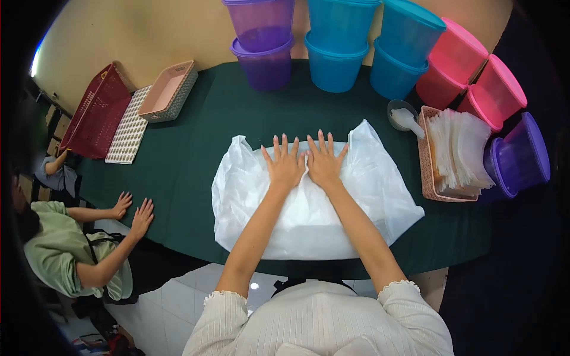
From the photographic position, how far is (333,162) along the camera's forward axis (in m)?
0.429

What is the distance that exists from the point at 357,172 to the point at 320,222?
149mm

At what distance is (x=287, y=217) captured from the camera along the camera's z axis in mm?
352

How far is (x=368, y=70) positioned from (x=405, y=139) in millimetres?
307

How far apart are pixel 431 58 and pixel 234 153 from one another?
0.732m

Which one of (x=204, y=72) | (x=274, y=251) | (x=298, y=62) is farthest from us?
(x=204, y=72)

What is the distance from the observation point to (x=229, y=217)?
1.210ft

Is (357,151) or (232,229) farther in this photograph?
(357,151)

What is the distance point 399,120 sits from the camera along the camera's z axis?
19.63 inches

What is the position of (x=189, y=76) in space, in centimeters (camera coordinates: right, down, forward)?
(-46.2, -44.1, 66.5)

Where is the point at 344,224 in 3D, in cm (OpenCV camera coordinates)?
(11.0, 10.6, 34.7)

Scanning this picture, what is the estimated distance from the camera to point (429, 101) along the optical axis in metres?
0.502

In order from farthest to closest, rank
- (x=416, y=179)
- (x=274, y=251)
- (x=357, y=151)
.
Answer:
(x=416, y=179), (x=357, y=151), (x=274, y=251)

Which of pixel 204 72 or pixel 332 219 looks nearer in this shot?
pixel 332 219

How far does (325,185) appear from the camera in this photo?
0.399m

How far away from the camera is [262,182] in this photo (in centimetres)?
41.4

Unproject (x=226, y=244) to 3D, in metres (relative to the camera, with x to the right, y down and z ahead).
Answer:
(-0.135, 0.154, 0.353)

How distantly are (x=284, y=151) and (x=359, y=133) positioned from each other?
0.634ft

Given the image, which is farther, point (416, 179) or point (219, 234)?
point (416, 179)

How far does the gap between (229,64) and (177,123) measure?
1.154 ft

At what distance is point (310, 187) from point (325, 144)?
132 millimetres

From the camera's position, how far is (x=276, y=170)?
0.406 meters

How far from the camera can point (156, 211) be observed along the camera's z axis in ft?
1.636
